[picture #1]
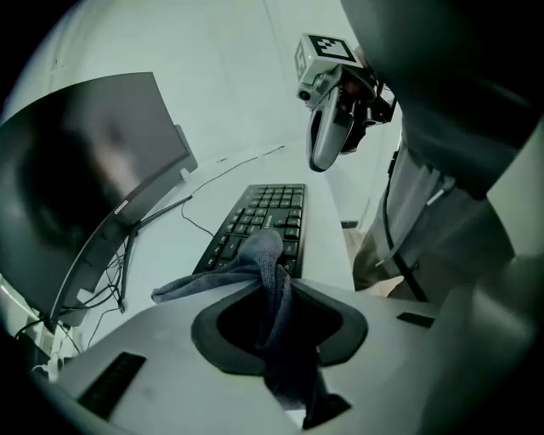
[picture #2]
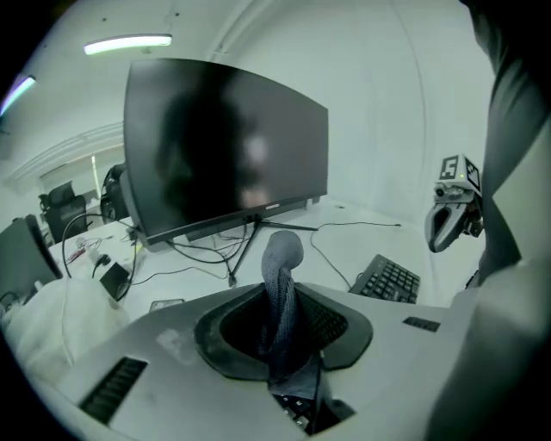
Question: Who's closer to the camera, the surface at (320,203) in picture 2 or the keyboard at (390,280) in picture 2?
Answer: the keyboard at (390,280) in picture 2

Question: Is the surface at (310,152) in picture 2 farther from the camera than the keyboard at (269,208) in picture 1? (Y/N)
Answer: Y

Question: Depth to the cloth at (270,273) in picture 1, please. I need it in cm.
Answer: approximately 10cm

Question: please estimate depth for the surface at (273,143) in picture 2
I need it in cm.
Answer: approximately 30cm

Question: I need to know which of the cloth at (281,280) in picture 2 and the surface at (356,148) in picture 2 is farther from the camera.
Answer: the surface at (356,148) in picture 2

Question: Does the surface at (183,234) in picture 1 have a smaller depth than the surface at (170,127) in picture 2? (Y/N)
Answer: N

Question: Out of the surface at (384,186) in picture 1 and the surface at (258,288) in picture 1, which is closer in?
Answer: the surface at (258,288) in picture 1

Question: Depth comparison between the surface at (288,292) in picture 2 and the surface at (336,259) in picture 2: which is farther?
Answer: the surface at (336,259) in picture 2

